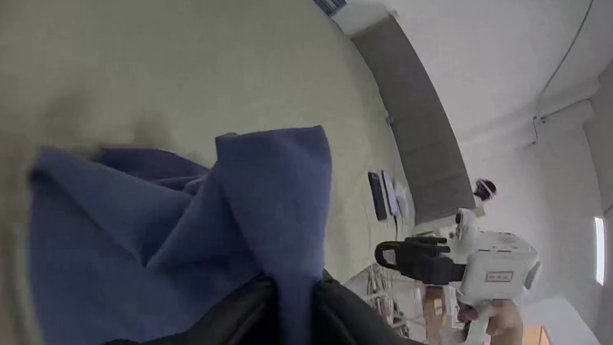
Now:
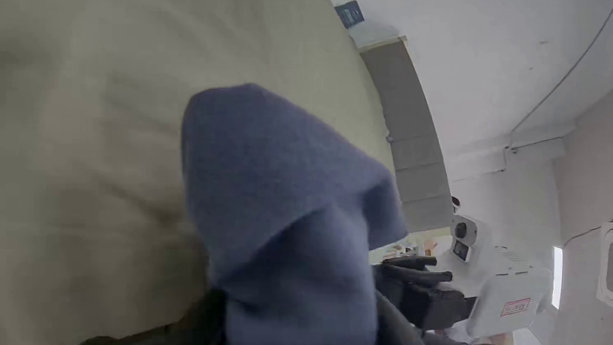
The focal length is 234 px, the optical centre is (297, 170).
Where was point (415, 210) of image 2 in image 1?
[433, 192]
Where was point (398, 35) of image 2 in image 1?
[387, 11]
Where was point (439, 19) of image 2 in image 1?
out of view
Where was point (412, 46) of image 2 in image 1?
[404, 20]
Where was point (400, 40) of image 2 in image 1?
[390, 16]
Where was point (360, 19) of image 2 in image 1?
[342, 2]
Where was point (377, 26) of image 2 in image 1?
[362, 6]
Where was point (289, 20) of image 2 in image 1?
[162, 13]
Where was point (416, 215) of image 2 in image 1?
[435, 199]
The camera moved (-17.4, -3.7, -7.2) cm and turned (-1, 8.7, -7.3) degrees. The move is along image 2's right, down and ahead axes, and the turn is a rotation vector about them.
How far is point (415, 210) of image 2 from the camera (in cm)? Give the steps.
Match in image 1: (433, 192)
Lens distortion: too large to triangulate
Estimated depth ≈ 106.3 cm
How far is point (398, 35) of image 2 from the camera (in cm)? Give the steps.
Match in image 1: (387, 11)
Lens distortion: too large to triangulate
Estimated depth ≈ 128.7 cm
